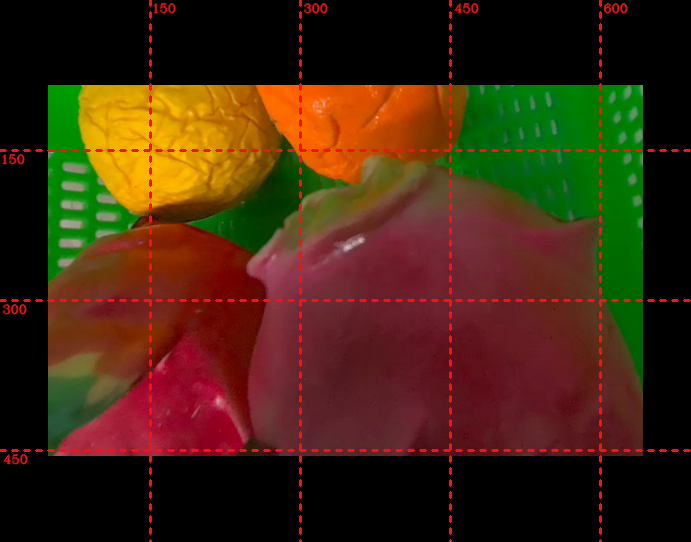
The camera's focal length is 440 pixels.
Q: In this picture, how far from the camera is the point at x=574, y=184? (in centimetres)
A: About 15.4 cm
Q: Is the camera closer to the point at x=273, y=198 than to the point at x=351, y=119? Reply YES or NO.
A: NO
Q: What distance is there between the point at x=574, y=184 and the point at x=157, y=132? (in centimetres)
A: About 15.0 cm
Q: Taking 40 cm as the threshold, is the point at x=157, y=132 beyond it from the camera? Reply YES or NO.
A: NO
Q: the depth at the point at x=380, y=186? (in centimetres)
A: About 8.5 cm
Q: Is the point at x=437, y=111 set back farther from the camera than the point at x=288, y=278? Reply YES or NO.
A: YES
